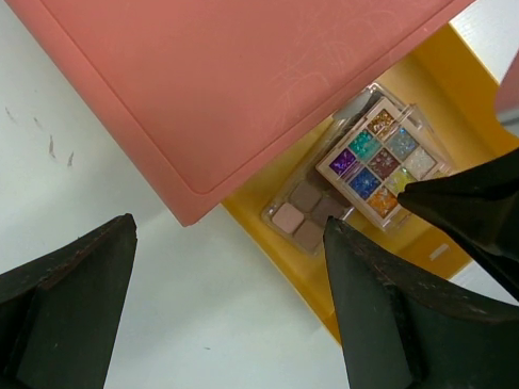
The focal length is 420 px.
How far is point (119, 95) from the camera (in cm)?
17.1
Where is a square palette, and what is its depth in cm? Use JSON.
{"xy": [385, 156], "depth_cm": 29.9}
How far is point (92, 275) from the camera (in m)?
0.11
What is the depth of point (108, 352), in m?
0.12
